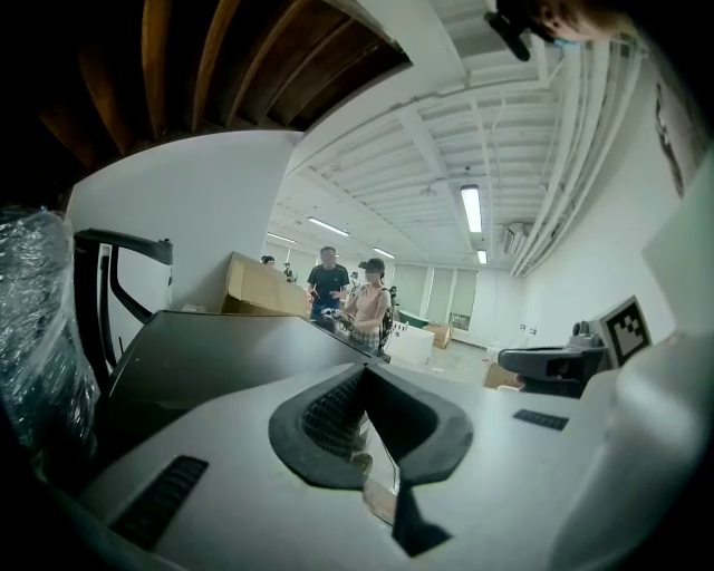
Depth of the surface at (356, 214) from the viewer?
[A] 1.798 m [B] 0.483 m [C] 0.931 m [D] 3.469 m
[D] 3.469 m
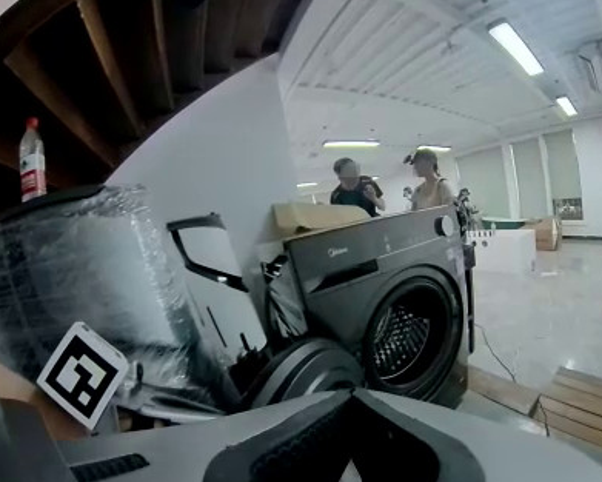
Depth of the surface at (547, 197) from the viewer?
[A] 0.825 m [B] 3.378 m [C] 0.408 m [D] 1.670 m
[B] 3.378 m
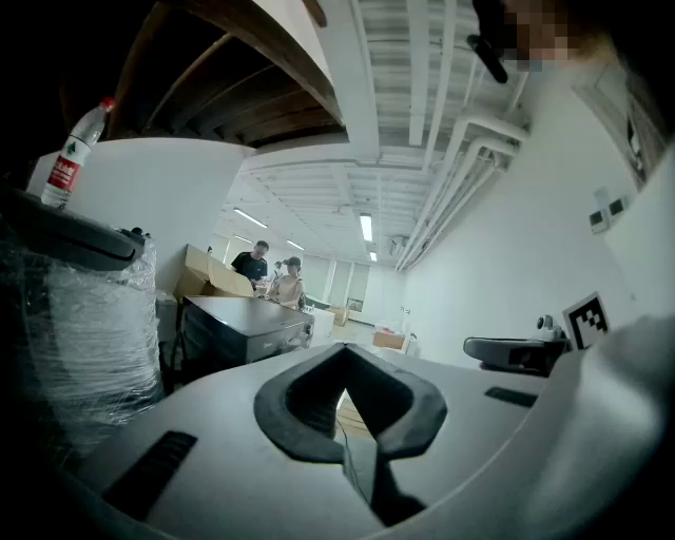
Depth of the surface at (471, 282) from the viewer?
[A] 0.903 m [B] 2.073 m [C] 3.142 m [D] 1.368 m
[D] 1.368 m
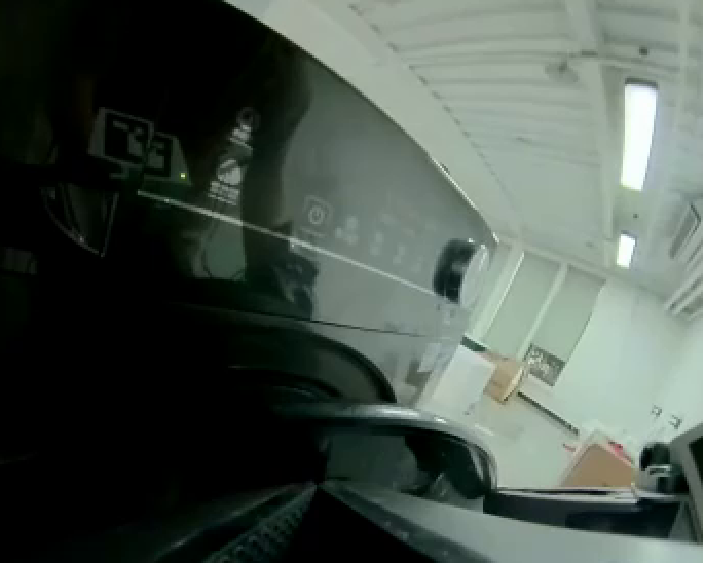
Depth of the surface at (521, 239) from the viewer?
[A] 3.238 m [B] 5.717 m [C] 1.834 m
[B] 5.717 m
